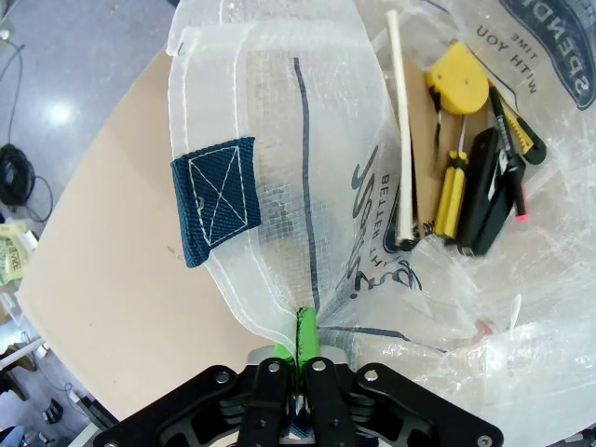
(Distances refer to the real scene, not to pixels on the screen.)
Operator: What's the distance between the spot at pixel column 122, row 146 and the spot at pixel column 85, row 343?
Robot: 0.29 meters.
Operator: Camera-to-spot at pixel column 122, row 146 range?
Robot: 0.35 meters.
Operator: Please tell me the depth of the spot at pixel column 43, row 14 as seen from the camera.
Robot: 1.23 meters.
Operator: Let me know the depth of the spot at pixel column 38, row 382.
Robot: 1.62 meters.
Operator: Taking the spot at pixel column 85, row 343 as the closer one, how much farther is the spot at pixel column 141, row 46?
Robot: 0.78 meters.
Operator: How far is the spot at pixel column 43, row 14 to the spot at pixel column 141, row 46?
Robot: 0.90 meters.
Operator: Checking: how far is the spot at pixel column 38, row 382 from the spot at pixel column 35, row 47?
Robot: 2.09 meters.
Operator: Which is farther from the spot the photo was taken from, the spot at pixel column 35, row 47 or the spot at pixel column 124, row 401?
Robot: The spot at pixel column 35, row 47.
